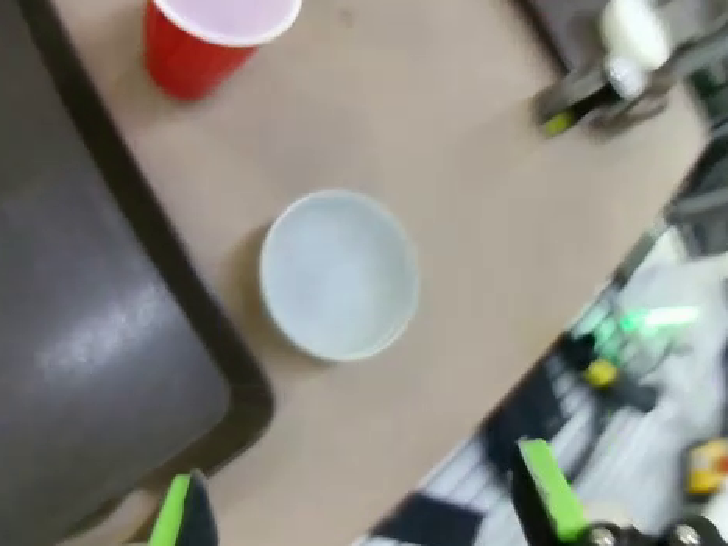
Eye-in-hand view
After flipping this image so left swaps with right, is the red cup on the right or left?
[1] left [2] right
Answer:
[2] right
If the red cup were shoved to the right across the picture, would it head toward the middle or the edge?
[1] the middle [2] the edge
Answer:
[1] the middle
